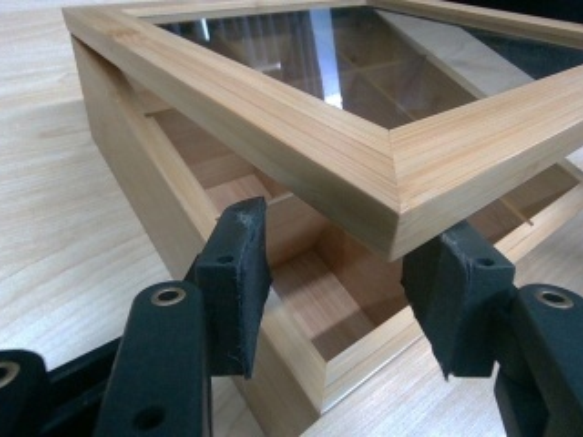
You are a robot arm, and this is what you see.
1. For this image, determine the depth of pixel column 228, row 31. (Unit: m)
0.226 m.
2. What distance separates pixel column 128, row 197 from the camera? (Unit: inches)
9.5 in.
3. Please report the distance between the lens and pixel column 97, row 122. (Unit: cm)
24.1 cm.
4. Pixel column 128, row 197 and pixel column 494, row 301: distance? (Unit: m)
0.218 m.
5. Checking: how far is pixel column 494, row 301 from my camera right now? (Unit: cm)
7.1 cm.
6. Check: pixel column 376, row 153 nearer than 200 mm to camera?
Yes.
